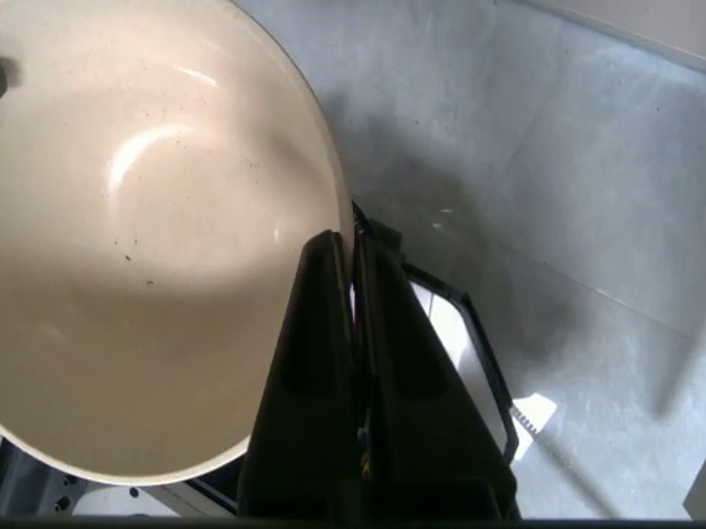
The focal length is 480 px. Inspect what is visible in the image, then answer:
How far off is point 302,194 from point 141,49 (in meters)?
0.073

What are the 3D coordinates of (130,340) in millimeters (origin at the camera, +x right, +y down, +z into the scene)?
(-91, 31, 188)

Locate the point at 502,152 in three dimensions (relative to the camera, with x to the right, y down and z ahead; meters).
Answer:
(0.195, -0.150, 0.658)

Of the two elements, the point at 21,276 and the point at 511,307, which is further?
the point at 511,307

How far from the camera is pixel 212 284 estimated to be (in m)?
0.195

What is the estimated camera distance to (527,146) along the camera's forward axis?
2.129 ft

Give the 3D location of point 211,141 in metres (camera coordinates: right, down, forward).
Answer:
(-0.056, -0.048, 0.184)

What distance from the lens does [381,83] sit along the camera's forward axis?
2.238ft

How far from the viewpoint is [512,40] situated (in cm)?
63.5

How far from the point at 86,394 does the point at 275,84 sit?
5.14 inches

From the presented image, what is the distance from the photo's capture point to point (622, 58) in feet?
2.001

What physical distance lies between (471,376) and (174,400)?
0.340 m

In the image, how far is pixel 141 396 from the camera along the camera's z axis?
176 mm

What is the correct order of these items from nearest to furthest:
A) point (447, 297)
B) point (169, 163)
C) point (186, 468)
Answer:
point (186, 468)
point (169, 163)
point (447, 297)

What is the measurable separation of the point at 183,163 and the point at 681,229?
63.5 centimetres

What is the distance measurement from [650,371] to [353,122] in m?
0.514

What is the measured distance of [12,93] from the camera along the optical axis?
15.5 centimetres

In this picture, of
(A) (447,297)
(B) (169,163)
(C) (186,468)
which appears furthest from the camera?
(A) (447,297)

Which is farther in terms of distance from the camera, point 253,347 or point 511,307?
point 511,307

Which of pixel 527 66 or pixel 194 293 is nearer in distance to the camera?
pixel 194 293

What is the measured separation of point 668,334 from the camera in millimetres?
640

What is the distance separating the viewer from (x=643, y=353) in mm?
650

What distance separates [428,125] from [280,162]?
1.768 feet
